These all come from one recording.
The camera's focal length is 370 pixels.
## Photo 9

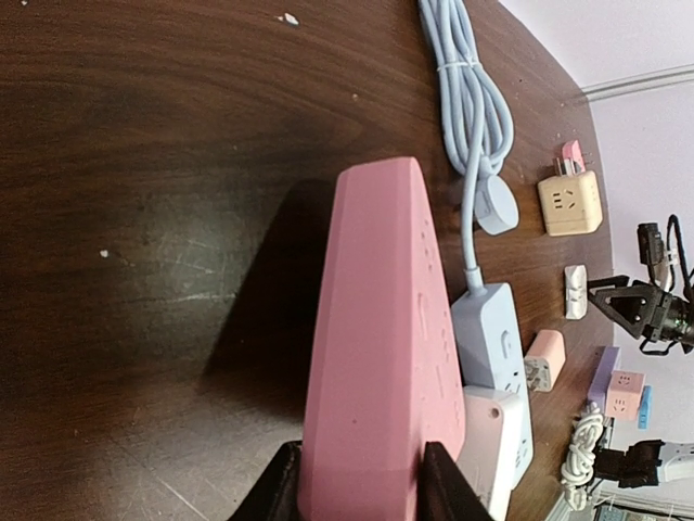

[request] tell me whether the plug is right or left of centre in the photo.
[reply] right
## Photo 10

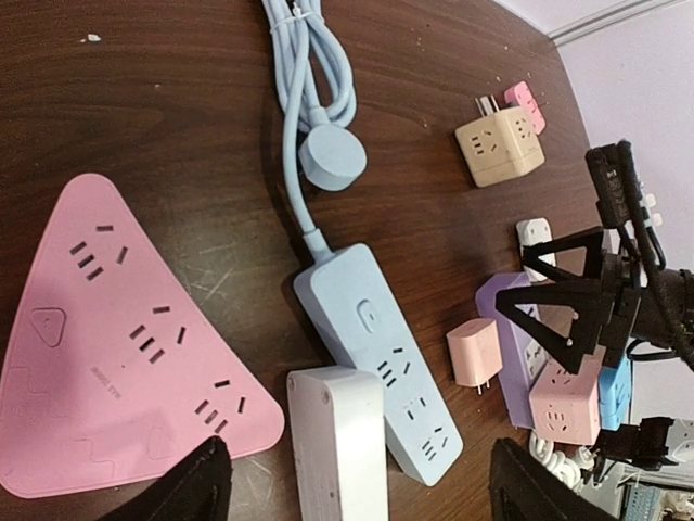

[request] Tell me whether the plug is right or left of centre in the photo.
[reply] right
